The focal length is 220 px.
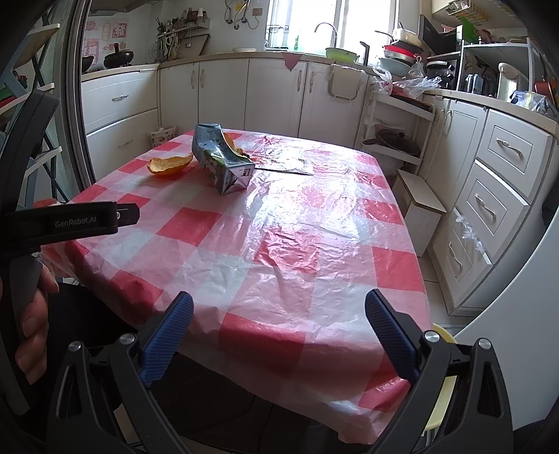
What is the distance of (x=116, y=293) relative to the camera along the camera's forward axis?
0.137 meters

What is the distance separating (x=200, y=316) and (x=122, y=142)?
4.990 feet

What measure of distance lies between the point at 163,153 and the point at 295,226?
1.100ft

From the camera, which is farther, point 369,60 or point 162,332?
point 369,60

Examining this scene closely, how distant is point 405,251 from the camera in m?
0.206

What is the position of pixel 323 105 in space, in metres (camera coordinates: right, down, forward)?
(0.266, -0.771, 1.109)

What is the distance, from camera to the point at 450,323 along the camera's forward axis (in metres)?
0.566

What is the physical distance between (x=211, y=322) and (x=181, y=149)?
0.396 meters

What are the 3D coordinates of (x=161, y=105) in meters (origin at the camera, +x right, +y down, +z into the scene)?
(-0.907, -0.987, 1.247)

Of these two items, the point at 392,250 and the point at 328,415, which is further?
the point at 392,250

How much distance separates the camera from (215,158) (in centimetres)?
24.5

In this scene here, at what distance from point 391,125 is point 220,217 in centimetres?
127.3

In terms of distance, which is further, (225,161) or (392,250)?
(225,161)

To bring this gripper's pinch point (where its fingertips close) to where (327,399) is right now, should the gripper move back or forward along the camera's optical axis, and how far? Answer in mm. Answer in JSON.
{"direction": "back", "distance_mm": 20}

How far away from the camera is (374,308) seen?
9.7cm

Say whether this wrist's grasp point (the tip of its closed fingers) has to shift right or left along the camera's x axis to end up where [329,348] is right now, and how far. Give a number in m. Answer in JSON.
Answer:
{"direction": "right", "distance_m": 0.031}

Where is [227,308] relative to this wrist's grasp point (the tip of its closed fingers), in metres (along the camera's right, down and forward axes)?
(-0.037, 0.015, 0.010)

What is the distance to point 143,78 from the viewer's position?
97.0cm

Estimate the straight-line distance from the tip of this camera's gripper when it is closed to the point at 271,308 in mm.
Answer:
23

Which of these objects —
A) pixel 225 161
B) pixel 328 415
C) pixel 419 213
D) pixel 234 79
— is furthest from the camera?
pixel 234 79

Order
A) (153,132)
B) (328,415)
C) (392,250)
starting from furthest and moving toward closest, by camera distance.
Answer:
1. (153,132)
2. (392,250)
3. (328,415)

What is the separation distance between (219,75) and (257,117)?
0.414 meters

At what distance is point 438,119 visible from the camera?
2.484ft

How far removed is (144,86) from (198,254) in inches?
63.85

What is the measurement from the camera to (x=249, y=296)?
5.95 inches

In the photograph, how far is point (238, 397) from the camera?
1.289 ft

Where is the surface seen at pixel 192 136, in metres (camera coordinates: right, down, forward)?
(-0.219, -0.244, 0.467)
